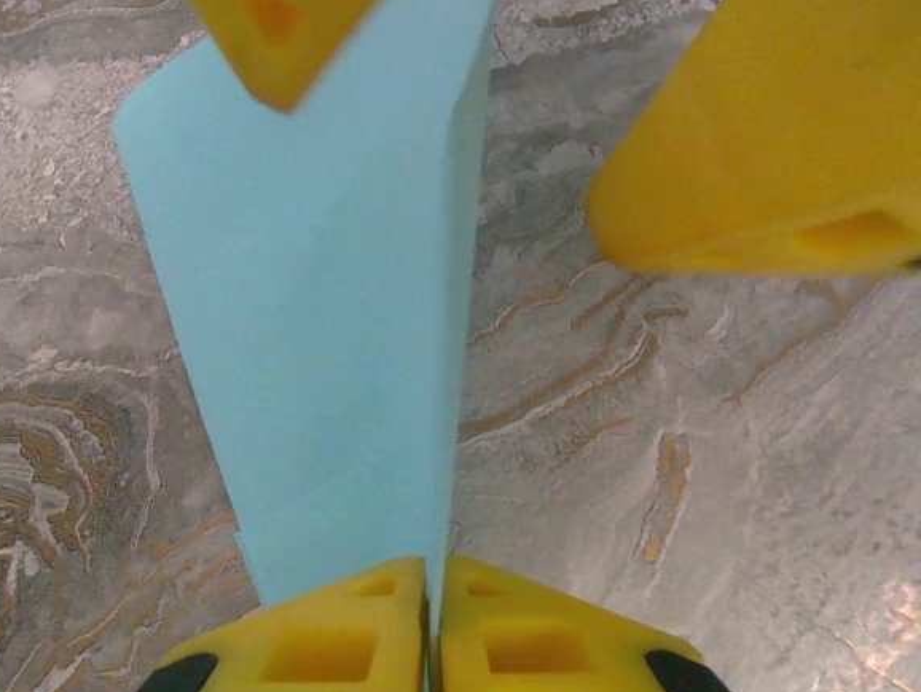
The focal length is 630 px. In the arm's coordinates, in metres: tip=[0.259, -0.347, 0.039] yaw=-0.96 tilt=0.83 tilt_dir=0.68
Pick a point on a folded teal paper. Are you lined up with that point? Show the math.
Folded teal paper: at (316, 292)
Where the gripper would land if lowered vertically: (436, 593)
Error right in the picture ≈ -0.023 m
Error up in the picture ≈ 0.059 m
Picture right, in the arm's axes = (cos(yaw), sin(yaw)) = (cos(-0.96), sin(-0.96)) = (0.574, -0.819)
Picture up, in the arm's axes = (-sin(yaw), cos(yaw)) = (0.819, 0.574)
Move = error right · picture right + error up · picture up = -0.023 · (0.574, -0.819) + 0.059 · (0.819, 0.574) = (0.035, 0.053) m
New position = tip + move = (0.259, -0.347) + (0.035, 0.053) = (0.294, -0.294) m
Length of the move = √(0.035² + 0.053²) = 0.064 m
Lined up (within 0.02 m)? 0.064 ≥ 0.02, so no
